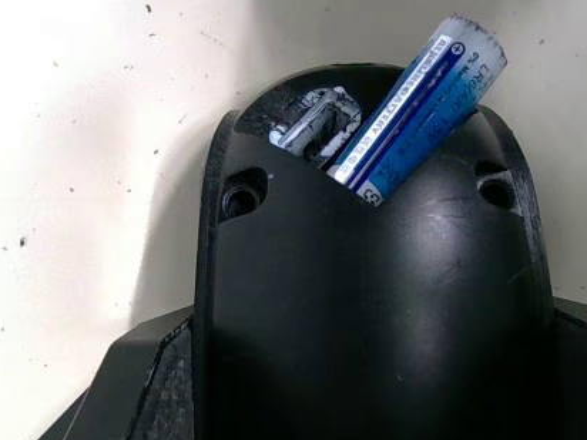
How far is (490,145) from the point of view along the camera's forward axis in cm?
9.2

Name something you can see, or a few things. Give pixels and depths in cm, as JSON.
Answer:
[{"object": "battery", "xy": [416, 108], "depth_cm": 9.4}]

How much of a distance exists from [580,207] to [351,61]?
0.057 metres

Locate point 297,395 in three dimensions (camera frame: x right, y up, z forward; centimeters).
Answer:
(0.1, -2.5, 7.9)

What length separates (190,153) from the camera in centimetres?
11.9

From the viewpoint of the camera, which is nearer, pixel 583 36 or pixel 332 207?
pixel 332 207

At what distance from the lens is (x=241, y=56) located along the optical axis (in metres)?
0.126

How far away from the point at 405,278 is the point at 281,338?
0.067 feet

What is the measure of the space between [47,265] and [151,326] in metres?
0.039

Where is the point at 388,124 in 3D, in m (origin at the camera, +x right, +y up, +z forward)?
(0.015, 0.015, 0.092)

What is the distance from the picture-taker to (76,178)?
0.386 feet

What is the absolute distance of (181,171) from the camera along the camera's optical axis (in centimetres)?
11.7

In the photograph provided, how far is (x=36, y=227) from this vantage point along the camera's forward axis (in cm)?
11.5

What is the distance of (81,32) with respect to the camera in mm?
129

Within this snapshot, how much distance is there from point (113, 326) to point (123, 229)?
1.9cm

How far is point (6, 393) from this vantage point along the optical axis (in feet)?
0.341

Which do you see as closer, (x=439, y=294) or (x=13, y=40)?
(x=439, y=294)
